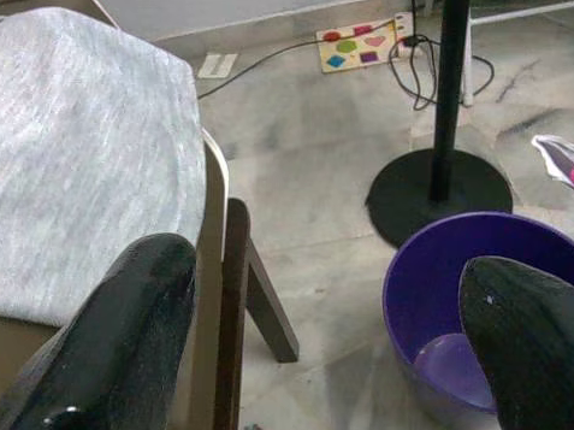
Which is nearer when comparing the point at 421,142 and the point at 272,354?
the point at 272,354

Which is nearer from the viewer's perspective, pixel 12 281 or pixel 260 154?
pixel 12 281

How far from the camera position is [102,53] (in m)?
0.287

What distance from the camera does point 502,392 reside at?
84 mm

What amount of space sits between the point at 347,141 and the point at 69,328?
45.03 inches

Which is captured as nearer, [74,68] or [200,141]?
[74,68]

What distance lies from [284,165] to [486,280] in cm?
109.1

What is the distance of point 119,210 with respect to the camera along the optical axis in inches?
9.97

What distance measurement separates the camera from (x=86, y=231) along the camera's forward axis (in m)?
0.237

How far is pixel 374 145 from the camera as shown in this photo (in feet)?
3.817

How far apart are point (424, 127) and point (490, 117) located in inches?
6.30

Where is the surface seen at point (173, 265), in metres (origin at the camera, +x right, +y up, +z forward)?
(-0.020, -0.009, 0.087)

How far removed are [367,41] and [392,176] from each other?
511mm

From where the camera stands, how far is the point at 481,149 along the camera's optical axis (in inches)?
44.02

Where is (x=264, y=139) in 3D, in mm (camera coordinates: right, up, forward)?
(-58, 186, 1232)

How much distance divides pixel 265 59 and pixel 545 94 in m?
0.740

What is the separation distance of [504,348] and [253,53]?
1452 millimetres

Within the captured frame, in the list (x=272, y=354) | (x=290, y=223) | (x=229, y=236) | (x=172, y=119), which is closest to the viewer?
(x=172, y=119)

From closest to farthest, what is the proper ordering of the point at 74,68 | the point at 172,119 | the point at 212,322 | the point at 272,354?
the point at 74,68
the point at 172,119
the point at 212,322
the point at 272,354

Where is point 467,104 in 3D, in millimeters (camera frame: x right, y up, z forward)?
(437, 268, 1196)

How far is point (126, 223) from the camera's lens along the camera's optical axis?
0.835 feet

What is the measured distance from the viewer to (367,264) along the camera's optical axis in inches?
38.57

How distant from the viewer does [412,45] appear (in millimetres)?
1351
